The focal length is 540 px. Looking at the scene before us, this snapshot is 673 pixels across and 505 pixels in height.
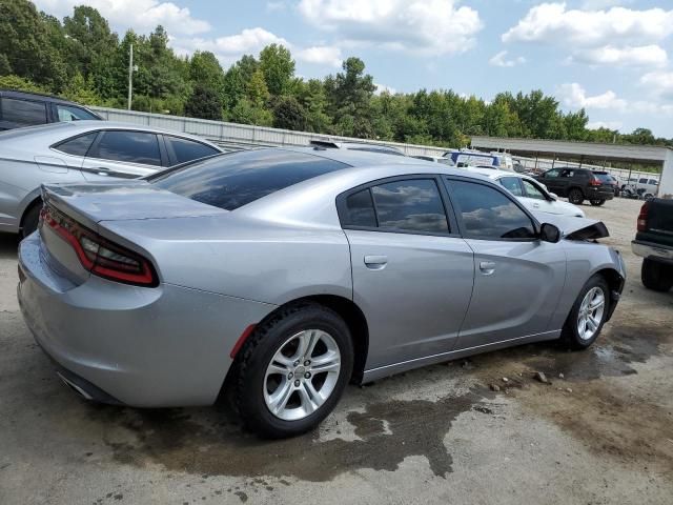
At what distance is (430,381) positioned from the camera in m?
3.83

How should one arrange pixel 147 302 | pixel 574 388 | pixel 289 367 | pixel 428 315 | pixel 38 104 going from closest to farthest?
1. pixel 147 302
2. pixel 289 367
3. pixel 428 315
4. pixel 574 388
5. pixel 38 104

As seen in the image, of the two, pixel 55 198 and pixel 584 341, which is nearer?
pixel 55 198

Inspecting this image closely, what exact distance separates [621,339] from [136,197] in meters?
4.76

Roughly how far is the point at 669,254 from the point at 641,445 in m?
4.64

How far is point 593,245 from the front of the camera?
4.70 m

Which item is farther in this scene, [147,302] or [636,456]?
[636,456]

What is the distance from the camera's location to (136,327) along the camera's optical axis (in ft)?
7.54

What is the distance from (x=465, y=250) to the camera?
348 centimetres

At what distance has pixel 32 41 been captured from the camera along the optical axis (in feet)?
209

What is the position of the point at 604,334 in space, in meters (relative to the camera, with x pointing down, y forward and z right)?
(0.82, 5.48, 2.70)

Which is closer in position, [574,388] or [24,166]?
[574,388]

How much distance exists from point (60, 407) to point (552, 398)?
10.3 ft

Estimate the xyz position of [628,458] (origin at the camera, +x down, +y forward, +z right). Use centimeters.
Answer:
(118, 311, 167)

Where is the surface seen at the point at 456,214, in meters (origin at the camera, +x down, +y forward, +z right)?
(-0.25, 3.59, 0.80)

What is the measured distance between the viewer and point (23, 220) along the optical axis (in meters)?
5.26

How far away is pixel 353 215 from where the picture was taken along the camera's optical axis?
3041 mm

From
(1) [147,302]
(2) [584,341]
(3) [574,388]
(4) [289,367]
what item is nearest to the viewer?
(1) [147,302]

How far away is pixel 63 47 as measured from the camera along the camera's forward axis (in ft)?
253

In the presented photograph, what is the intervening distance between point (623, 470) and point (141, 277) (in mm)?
2715

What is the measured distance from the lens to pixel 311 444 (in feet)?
9.39

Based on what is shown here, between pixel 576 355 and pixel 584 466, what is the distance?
6.39 ft

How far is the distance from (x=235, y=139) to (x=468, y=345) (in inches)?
995
